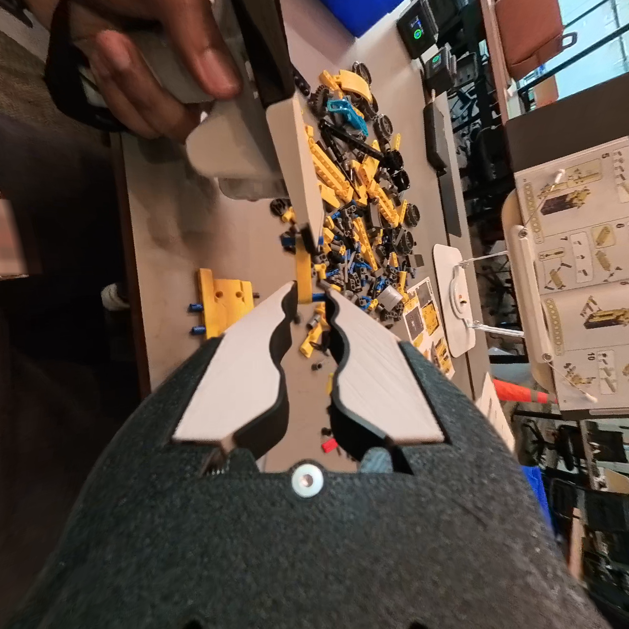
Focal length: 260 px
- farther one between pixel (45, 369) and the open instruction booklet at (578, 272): The open instruction booklet at (578, 272)
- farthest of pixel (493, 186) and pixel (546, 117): Pixel (493, 186)
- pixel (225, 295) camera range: 19.8 centimetres
